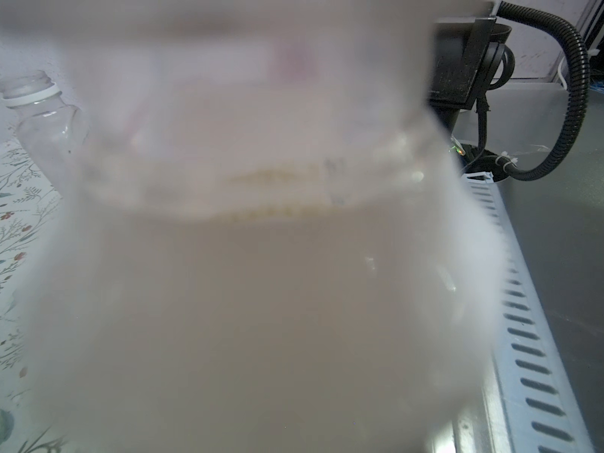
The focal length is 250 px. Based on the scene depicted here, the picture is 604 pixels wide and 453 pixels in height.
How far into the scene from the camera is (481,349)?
18.6 cm

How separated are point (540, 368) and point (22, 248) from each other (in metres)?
0.501

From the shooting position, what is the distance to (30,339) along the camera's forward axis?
206 mm

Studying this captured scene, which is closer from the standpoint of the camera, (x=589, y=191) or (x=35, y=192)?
(x=589, y=191)

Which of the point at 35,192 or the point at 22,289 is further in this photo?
the point at 35,192

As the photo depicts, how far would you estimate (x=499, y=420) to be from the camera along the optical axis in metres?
0.158

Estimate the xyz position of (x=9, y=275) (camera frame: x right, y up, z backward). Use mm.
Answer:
(-314, -49, -255)

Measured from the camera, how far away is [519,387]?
0.169 meters

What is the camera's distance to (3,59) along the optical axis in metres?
0.481

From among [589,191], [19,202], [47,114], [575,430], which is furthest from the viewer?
[19,202]

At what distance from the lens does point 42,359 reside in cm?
19.3

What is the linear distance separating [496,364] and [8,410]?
13.50 inches

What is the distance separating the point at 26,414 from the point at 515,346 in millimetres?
347

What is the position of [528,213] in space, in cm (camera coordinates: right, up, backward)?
(22.8, 1.2, -26.9)

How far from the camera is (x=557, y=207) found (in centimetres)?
27.3

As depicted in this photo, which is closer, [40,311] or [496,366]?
[496,366]

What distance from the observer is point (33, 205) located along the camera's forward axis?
334mm

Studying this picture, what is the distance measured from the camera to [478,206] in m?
0.281

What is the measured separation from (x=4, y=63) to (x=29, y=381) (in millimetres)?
660

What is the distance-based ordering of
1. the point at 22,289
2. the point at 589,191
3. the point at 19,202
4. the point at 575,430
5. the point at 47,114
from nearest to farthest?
the point at 575,430 < the point at 47,114 < the point at 22,289 < the point at 589,191 < the point at 19,202

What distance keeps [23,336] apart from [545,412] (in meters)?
0.391

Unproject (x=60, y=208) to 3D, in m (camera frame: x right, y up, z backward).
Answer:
(-0.272, 0.019, -0.271)

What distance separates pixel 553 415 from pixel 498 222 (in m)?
0.157
